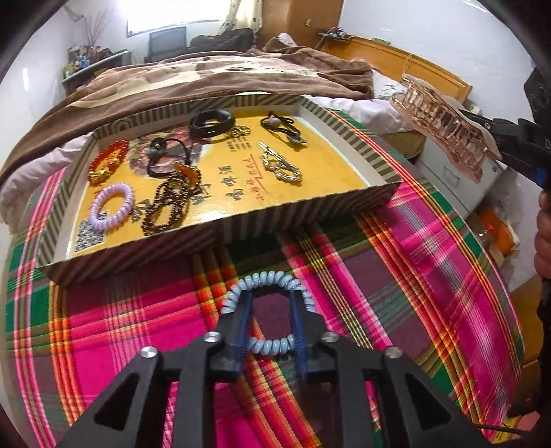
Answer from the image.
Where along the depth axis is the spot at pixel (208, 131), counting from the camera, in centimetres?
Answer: 21.3 cm
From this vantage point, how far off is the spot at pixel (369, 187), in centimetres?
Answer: 15.4 cm
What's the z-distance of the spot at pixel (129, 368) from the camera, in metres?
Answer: 0.052 m
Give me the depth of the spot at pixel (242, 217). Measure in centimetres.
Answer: 12.6 cm
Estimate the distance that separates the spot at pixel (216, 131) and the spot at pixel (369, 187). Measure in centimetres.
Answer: 17.8 cm
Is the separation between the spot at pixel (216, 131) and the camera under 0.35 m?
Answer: Yes
